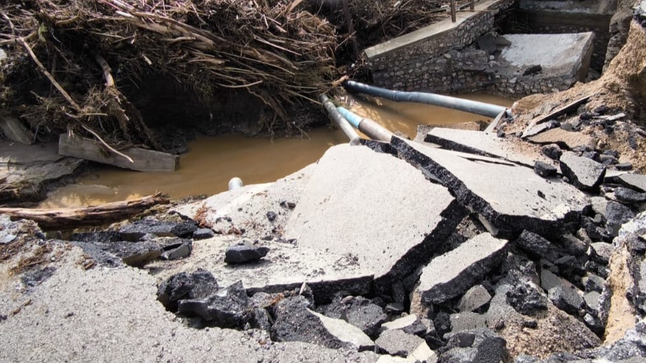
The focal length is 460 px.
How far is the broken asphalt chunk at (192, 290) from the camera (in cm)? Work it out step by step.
Endpoints: (158, 300), (212, 274)
Physical size ~ 31.7 cm
Size in pixels = sqrt((212 - 158)**2 + (300 - 274)**2) = 60 px
Distance from the camera = focal length * physical size / size in pixels = 460 * 31.7 / 60 = 243.0 cm
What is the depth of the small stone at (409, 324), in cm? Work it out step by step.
Endpoints: (383, 324), (430, 328)
Physical size ~ 25.1 cm
Size in pixels = sqrt((430 - 383)**2 + (328 - 324)**2) = 47 px
Distance from the camera = focal length * physical size / size in pixels = 460 * 25.1 / 47 = 245.7 cm
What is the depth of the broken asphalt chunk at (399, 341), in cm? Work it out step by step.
Endpoints: (378, 336), (418, 347)
Physical size ~ 19.9 cm
Size in pixels = sqrt((418 - 378)**2 + (347 - 336)**2) = 41 px
Distance from the camera = focal length * physical size / size in pixels = 460 * 19.9 / 41 = 223.3 cm
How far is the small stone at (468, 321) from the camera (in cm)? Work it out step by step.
Endpoints: (450, 324), (485, 318)
Physical size ~ 19.4 cm
Size in pixels = sqrt((485 - 450)**2 + (324 - 318)**2) = 36 px
Distance from the camera = focal length * physical size / size in pixels = 460 * 19.4 / 36 = 247.9 cm
